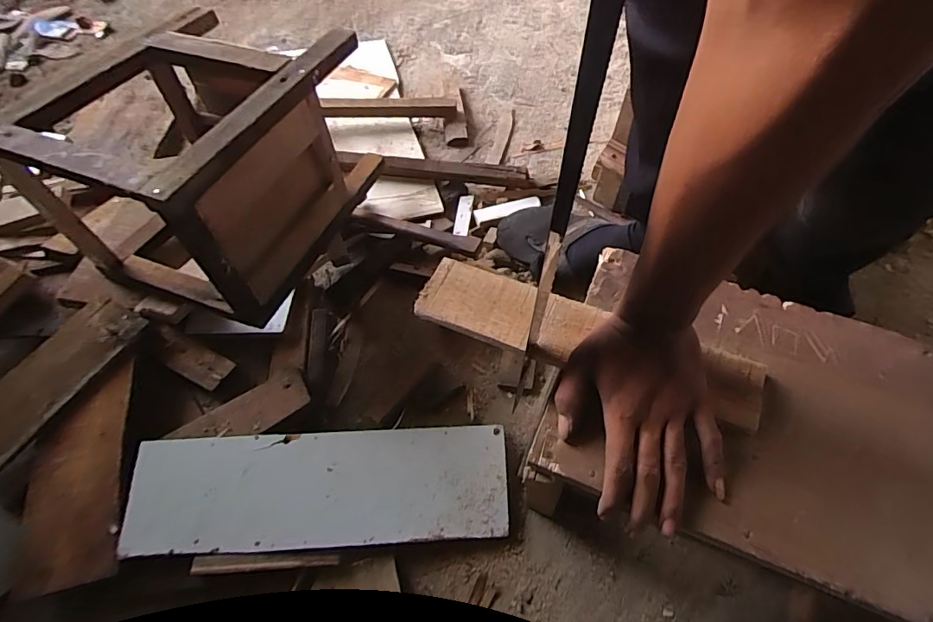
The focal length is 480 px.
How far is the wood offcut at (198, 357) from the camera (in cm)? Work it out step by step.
Endpoints: (149, 328), (229, 374)
Real size ≈ 12.0 cm
Apparent size = √((229 − 149)² + (374 − 328)²) = 92 px
Depth = focal length × real size ÷ apparent size = 480 × 12.0 ÷ 92 = 62.6 cm
